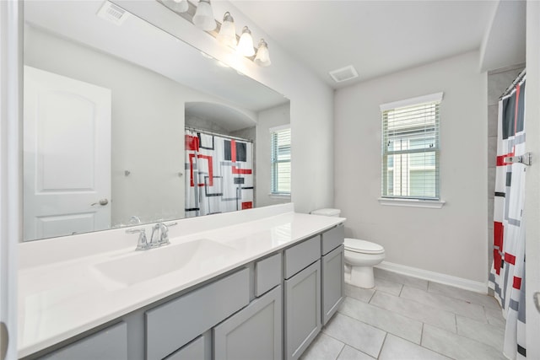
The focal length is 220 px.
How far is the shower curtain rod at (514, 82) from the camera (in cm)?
173.4
